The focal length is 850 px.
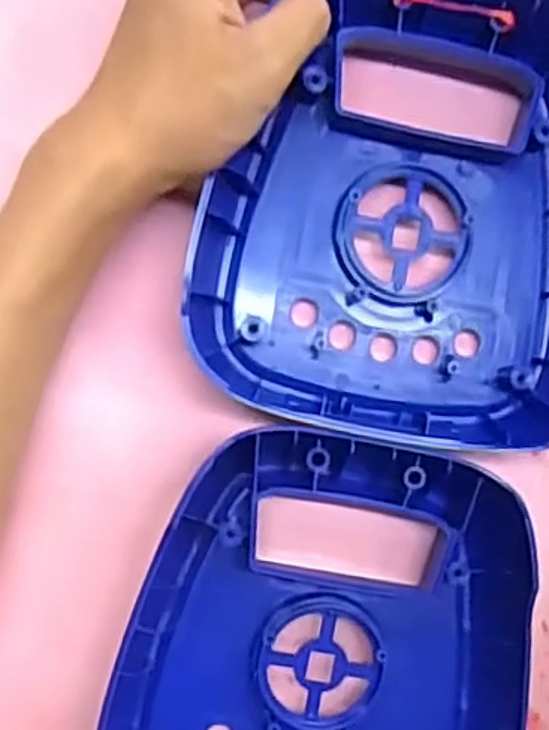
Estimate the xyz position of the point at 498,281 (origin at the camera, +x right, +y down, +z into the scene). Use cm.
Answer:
(9.5, -3.5, 36.5)

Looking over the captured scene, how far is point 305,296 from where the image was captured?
352mm

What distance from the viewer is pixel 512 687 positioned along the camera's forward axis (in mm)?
335

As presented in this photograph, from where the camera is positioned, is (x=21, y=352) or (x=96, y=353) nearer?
(x=21, y=352)

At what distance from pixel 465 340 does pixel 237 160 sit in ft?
0.396

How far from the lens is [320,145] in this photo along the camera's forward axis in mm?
358

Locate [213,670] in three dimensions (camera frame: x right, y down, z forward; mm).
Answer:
(-26, 128, 345)

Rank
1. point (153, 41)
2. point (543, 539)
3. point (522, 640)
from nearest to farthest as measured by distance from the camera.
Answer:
1. point (153, 41)
2. point (522, 640)
3. point (543, 539)

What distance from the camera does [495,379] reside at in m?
0.362

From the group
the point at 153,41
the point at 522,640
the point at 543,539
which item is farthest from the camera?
the point at 543,539

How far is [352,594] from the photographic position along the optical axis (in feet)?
1.158

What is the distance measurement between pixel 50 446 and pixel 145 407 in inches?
1.62

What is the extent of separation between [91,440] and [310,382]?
9.2cm

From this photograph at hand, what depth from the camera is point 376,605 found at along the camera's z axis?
0.355 m

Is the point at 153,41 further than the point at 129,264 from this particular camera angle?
No

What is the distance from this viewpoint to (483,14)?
346mm

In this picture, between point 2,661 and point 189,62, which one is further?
point 2,661

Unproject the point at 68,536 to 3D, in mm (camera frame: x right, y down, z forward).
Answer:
(-84, 70, 344)

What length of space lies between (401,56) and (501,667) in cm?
25.2

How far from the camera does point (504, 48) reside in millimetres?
351

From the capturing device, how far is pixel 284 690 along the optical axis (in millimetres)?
346

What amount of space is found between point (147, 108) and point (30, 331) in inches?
3.35
